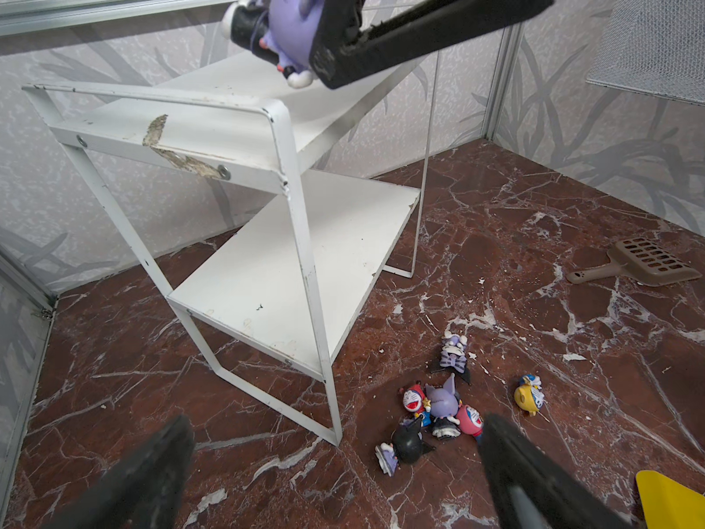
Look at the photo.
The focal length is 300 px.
**Question:** What's the depth of pixel 412,34 in this frame? Use centimeters. Don't use digits.
**Answer:** Eleven centimetres

**Question:** Now find how far the yellow scoop @ 676,504 is from pixel 507,138. Use centimeters. Don't use digits.
**Answer:** Eighty-five centimetres

**Question:** Looking at this photo, what's the depth of pixel 654,463? Use centimeters. Don't use digits.
**Answer:** Thirty-four centimetres

**Question:** Tell me how far into the scene the yellow scoop @ 676,504 sits, measured from the camera. Use centimeters. Don't use digits.
**Answer:** Thirty centimetres

**Question:** Tell me the distance from the viewpoint to pixel 507,138. Use centimeters. Don't use digits.
**Answer:** Ninety-two centimetres

